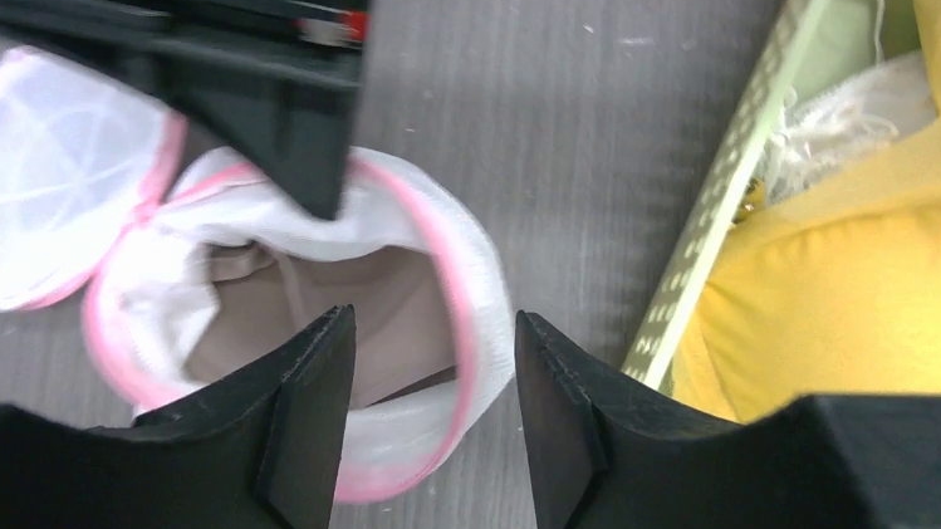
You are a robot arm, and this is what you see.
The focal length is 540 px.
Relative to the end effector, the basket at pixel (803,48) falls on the right.
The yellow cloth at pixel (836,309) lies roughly 16.5 cm from the fingertips.
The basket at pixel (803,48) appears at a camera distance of 18.8 cm.
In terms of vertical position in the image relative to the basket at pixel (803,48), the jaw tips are further down.
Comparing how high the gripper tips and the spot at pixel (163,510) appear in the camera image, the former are higher.
